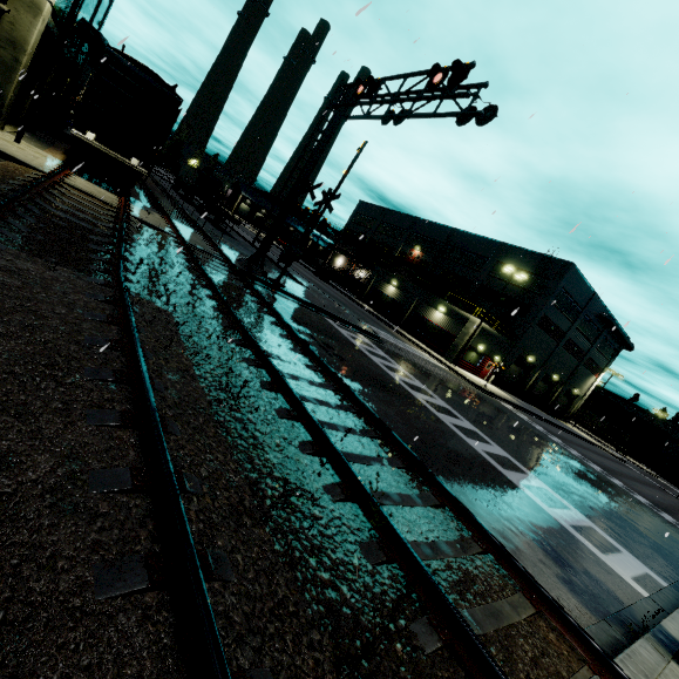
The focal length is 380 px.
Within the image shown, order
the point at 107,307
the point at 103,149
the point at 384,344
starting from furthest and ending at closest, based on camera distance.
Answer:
the point at 384,344
the point at 103,149
the point at 107,307

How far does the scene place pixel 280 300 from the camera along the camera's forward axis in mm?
16127

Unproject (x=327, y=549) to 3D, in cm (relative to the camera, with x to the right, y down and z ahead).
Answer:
(-12, 201, 369)

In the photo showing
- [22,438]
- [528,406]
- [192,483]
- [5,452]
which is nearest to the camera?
[5,452]

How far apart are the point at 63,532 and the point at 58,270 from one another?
5160 millimetres

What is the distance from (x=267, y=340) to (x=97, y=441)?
18.9 ft

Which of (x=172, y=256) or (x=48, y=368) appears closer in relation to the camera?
(x=48, y=368)

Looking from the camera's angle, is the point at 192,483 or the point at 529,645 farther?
the point at 529,645

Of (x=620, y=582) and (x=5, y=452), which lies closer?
(x=5, y=452)

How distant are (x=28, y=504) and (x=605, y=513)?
55.6ft

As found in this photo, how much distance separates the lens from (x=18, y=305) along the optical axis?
4.41 m

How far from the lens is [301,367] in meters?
8.47

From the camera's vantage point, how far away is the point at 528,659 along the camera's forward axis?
3.87m

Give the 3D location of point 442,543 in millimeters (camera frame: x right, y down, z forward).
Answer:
(1312, 2597, 4941)

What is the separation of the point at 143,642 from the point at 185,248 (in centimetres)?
1264

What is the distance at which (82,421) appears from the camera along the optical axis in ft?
10.9

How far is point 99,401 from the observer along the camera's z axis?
3673 millimetres

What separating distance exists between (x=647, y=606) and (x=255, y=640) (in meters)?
8.70

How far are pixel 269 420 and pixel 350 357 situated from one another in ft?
27.3

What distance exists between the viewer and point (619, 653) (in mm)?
4857

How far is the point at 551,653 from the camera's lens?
13.7ft

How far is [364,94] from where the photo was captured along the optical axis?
14.2 metres

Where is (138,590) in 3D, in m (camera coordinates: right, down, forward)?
(-1.22, 1.51, 2.29)
